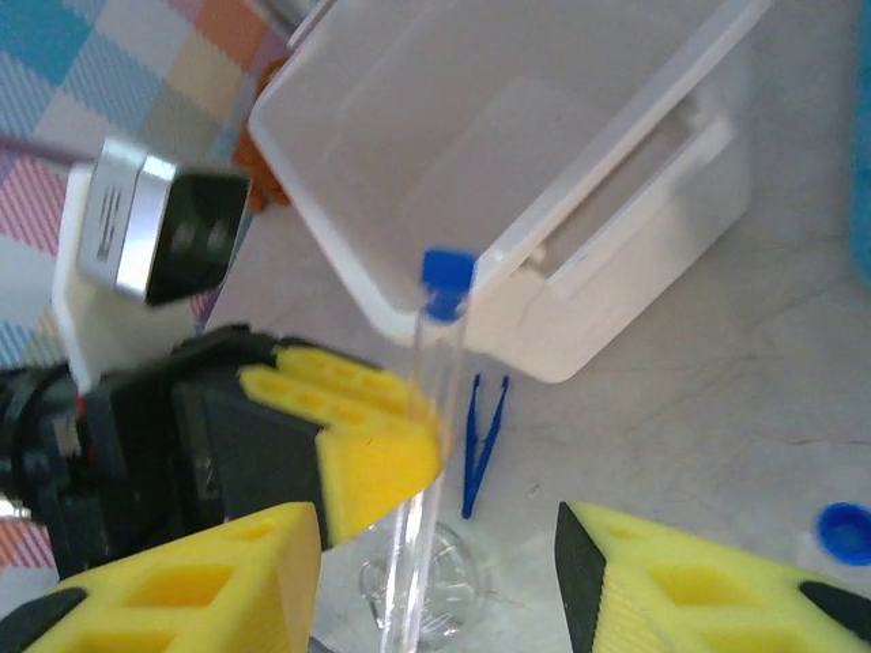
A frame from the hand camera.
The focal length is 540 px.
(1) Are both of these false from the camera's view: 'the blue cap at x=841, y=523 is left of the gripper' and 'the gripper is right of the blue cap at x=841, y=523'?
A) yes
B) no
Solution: A) yes
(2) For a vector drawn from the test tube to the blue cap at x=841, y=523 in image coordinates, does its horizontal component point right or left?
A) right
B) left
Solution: A) right
